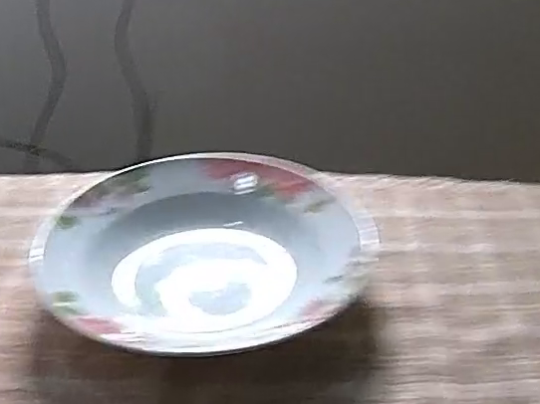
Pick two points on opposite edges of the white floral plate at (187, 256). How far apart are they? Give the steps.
Actual span ~ 17.9 cm
Edge pixels: (30, 254), (376, 254)
Span in pixels = 376 - 30 = 346 px
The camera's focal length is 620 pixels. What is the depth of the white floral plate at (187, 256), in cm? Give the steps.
Distance = focal length * actual span / span in pixels = 620 * 17.9 / 346 = 32.1 cm
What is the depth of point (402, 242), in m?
0.365
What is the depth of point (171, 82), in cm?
69.5
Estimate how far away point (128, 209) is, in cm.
37.3
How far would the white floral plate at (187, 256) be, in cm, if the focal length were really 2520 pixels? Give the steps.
Distance = focal length * actual span / span in pixels = 2520 * 17.9 / 346 = 130.4 cm
